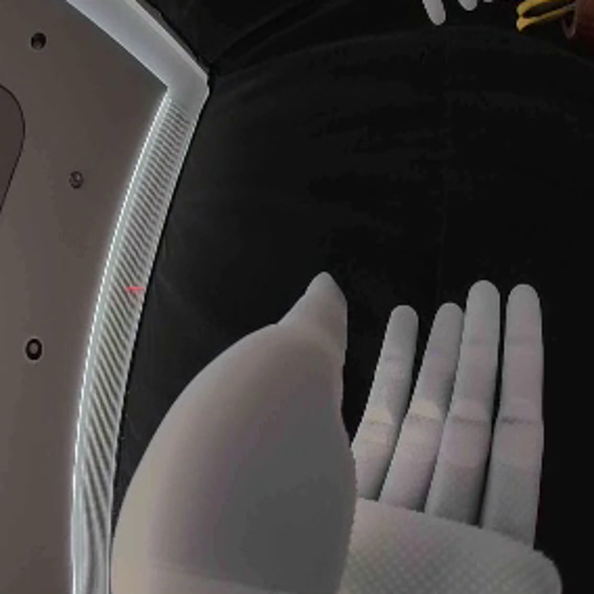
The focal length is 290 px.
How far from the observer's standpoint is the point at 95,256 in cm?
112.0

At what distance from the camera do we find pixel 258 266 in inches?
34.64

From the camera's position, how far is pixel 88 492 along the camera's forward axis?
1016mm

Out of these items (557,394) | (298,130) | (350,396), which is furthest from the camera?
(298,130)

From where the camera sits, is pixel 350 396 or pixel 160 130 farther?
pixel 160 130

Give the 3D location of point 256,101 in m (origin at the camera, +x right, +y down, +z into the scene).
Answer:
(-0.181, -0.692, 1.161)

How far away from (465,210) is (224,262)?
75.2 cm

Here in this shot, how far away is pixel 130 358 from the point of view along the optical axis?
122.7 centimetres

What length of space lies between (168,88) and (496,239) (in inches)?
59.48

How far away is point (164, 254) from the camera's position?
125.4 centimetres

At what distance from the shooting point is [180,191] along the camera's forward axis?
1313 mm

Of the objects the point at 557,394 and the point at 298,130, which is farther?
the point at 298,130

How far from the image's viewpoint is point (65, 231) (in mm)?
1003

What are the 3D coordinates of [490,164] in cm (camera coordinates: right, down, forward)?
(44.3, -26.8, 55.5)

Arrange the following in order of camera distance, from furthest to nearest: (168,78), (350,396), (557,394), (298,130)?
(168,78), (298,130), (350,396), (557,394)

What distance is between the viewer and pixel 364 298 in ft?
2.12

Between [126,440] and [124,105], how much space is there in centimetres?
125.2

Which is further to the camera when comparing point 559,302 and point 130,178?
point 130,178

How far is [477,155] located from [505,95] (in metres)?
0.19

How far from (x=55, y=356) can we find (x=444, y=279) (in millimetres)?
1463

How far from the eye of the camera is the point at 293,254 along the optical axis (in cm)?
81.1

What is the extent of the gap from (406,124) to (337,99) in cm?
28.2

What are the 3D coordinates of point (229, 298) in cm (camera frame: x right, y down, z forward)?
(-22.3, -0.1, 92.0)
